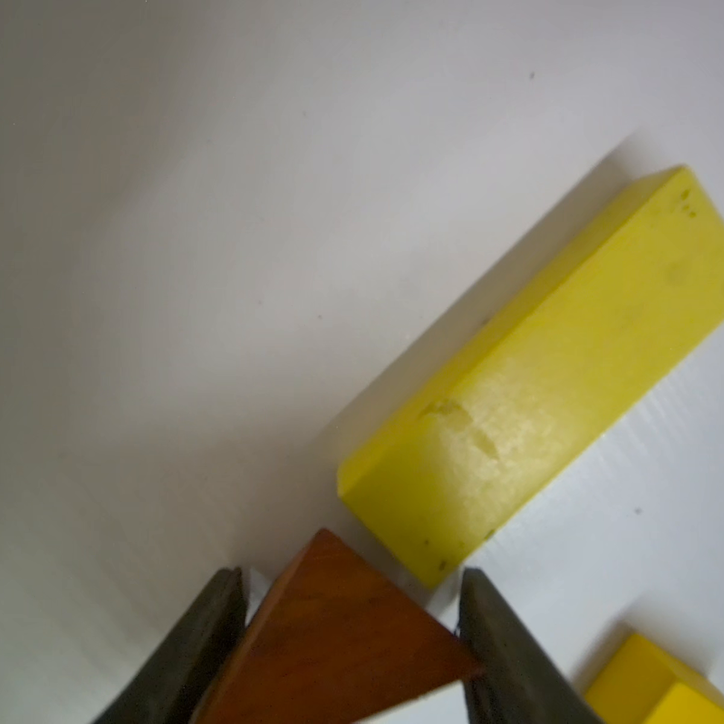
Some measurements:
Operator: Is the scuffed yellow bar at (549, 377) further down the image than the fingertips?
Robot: no
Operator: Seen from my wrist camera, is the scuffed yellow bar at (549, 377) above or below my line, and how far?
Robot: 0.050 metres up
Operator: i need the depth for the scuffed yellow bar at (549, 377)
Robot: about 0.079 metres
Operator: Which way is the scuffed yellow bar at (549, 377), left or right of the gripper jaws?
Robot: right
